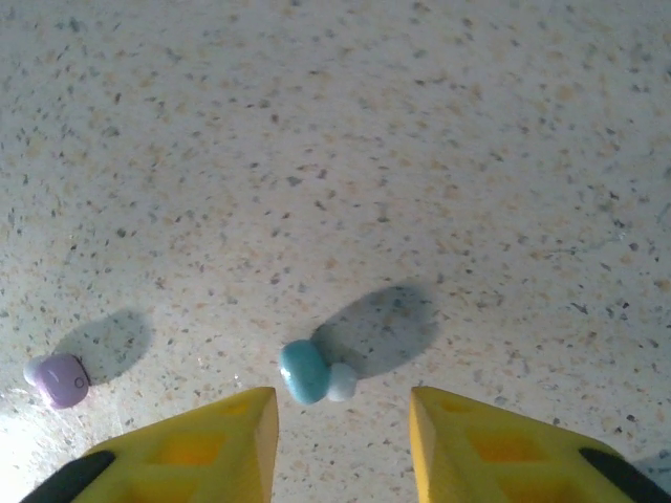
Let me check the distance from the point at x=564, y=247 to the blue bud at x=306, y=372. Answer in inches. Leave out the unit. 3.4
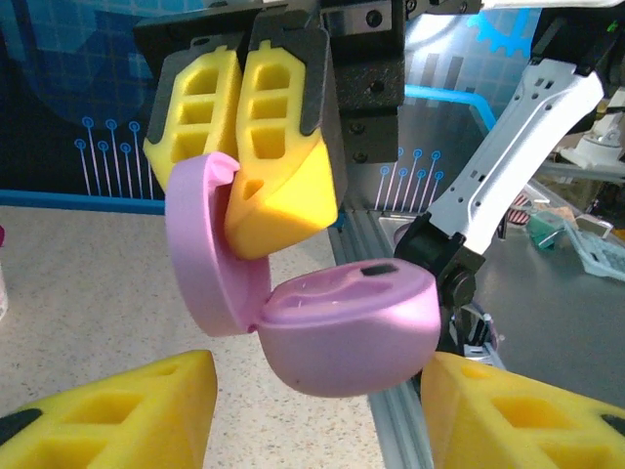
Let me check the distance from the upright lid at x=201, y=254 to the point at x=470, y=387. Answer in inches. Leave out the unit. 2.2
